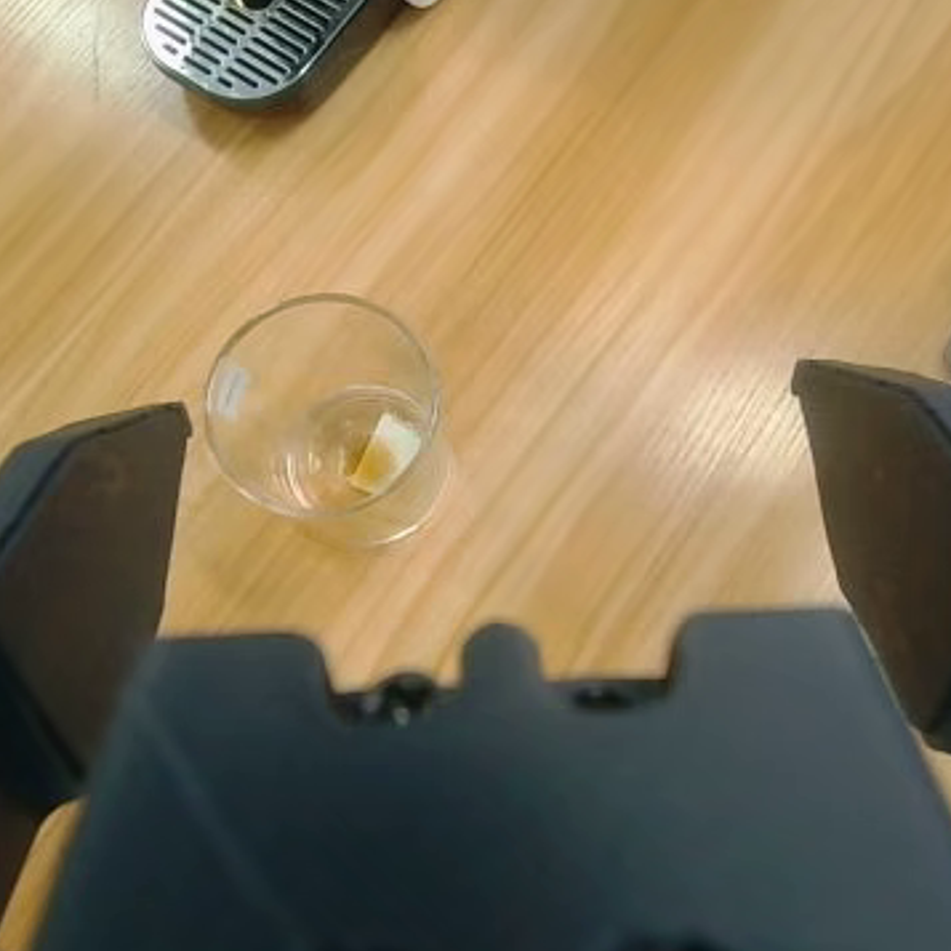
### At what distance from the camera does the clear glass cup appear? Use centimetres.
It's about 32.6 centimetres away.

